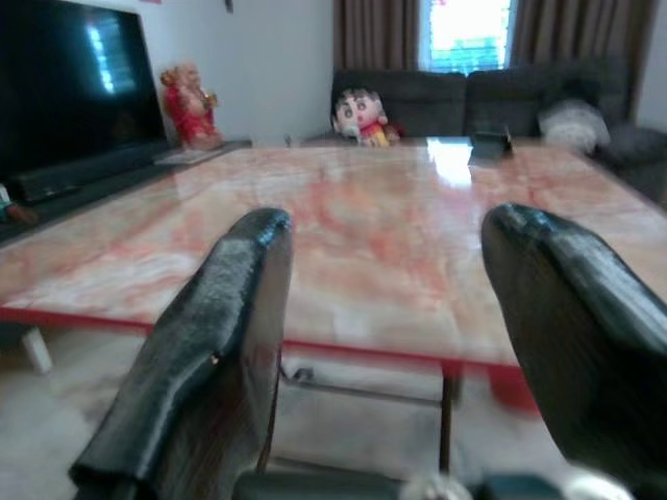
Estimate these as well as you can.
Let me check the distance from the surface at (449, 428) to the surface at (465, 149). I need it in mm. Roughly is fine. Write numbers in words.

six hundred eight millimetres

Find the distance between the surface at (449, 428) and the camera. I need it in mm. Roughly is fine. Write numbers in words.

eight hundred two millimetres

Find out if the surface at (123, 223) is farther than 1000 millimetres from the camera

no

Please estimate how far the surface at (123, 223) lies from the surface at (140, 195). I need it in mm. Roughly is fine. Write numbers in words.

one hundred seventy-eight millimetres

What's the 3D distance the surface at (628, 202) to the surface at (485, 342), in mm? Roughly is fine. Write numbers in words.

four hundred thirty-four millimetres

